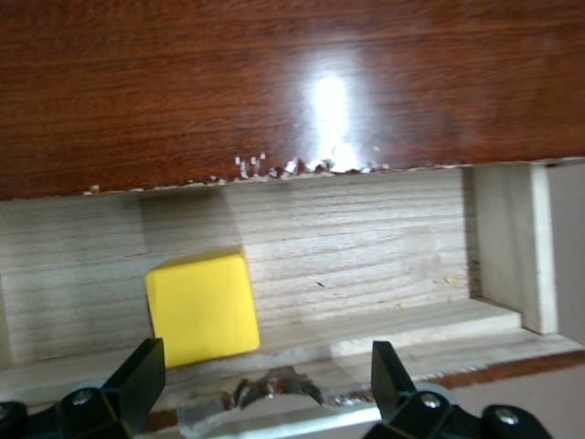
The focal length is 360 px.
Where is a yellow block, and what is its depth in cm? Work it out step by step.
Position in the image: (199, 293)
Endpoints: (151, 317), (252, 297)
Apparent size = √((252 - 151)² + (317 - 297)²) = 103 px
Actual size ≈ 4.9 cm
Distance from the camera = focal length × actual size / apparent size = 360 × 4.9 / 103 = 17.1 cm
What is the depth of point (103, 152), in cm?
12.9
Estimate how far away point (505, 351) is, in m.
0.185
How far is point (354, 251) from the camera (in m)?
0.232
